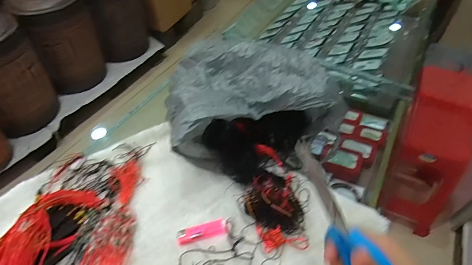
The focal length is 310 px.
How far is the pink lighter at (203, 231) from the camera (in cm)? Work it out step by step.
Edge pixels: (176, 239), (228, 226)
Actual span ≈ 8.7 cm
Span in pixels = √((228 − 176)² + (239 − 226)²) = 54 px
Distance = focal length × actual span ÷ span in pixels = 310 × 8.7 ÷ 54 = 49.9 cm
